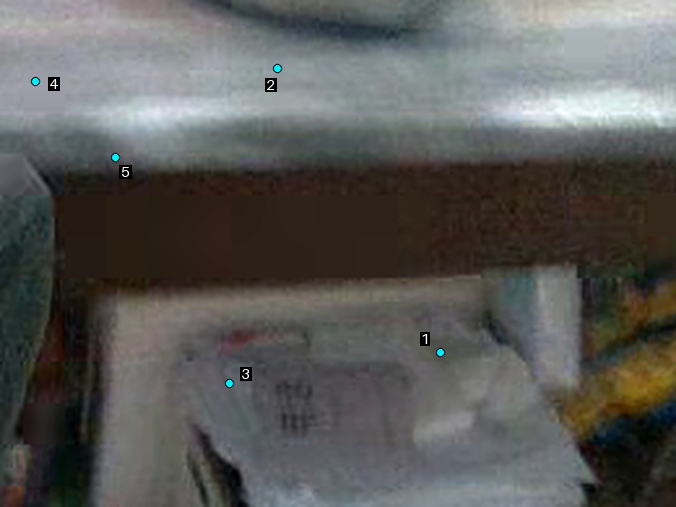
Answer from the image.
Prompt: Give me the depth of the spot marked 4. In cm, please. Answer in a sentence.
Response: From where the picture was taken, the spot marked 4 is about 32.3 centimeters away.

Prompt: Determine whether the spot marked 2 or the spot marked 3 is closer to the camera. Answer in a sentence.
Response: In the comparison between the spot marked 2 and the spot marked 3, the closer to the camera is the spot marked 2.

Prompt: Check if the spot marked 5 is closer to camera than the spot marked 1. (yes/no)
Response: Yes

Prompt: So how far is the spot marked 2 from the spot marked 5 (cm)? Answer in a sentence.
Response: The distance separating the spot marked 2 and the spot marked 5 is roughly 7.8 centimeters.

